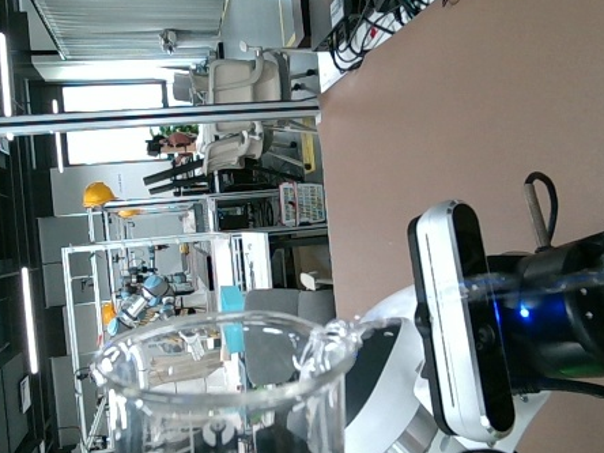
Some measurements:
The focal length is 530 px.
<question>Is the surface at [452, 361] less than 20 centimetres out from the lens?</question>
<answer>no</answer>
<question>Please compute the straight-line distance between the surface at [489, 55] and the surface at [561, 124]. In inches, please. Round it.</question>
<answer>6 inches</answer>
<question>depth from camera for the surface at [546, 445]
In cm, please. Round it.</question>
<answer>67 centimetres</answer>
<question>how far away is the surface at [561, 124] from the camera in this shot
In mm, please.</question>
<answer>597 millimetres</answer>
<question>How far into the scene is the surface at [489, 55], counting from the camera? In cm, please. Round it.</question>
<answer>71 centimetres</answer>
